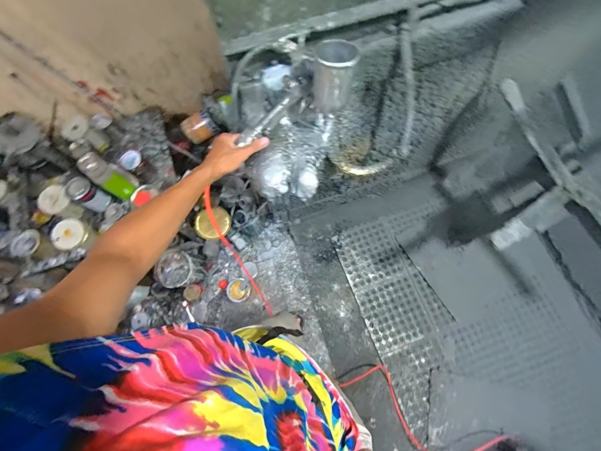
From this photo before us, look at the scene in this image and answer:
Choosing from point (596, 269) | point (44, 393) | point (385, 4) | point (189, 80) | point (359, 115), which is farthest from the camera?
point (596, 269)

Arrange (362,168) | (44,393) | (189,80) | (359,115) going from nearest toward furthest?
(44,393)
(359,115)
(362,168)
(189,80)

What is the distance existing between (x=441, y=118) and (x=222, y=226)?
98.2 centimetres

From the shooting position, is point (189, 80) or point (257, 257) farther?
point (257, 257)

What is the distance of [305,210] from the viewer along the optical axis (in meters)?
1.48

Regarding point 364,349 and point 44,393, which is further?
point 364,349

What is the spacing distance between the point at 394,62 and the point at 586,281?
1.46m

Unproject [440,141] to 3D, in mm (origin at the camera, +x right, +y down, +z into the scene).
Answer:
(631, -378, 1249)

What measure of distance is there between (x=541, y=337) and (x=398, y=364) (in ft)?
2.39

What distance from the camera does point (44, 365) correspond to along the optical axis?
0.17 m

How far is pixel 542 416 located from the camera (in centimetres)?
124.1

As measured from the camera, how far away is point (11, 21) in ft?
2.52

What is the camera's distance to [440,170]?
4.951ft

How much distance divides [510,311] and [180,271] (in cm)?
156.2

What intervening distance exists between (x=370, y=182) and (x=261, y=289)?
773 mm

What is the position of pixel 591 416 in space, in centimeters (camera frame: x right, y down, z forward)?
(131.3, 86.5, 125.3)

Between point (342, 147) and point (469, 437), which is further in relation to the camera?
point (469, 437)

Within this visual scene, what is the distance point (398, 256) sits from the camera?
1.46m

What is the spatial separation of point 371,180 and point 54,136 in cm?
129.5

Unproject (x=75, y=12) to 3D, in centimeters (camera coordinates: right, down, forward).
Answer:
(-65.6, -62.1, 80.7)

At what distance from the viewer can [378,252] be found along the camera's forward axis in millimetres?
1470

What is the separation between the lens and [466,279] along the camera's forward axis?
1420 millimetres

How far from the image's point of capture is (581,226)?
132.8cm
